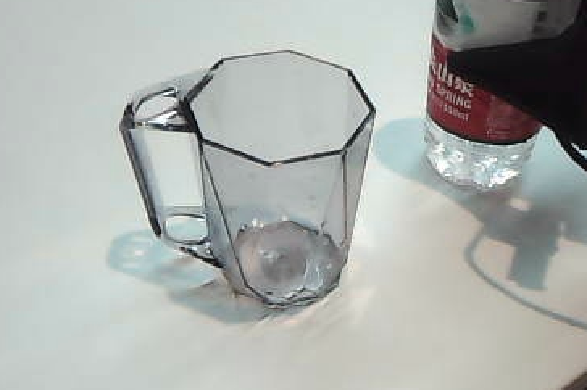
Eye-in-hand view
From this photo, how wide is the mug?
Answer:
My estimate is 10.3 centimeters.
In this picture, how far from the camera is the mug?
Answer:
I'd estimate 35.4 centimeters.
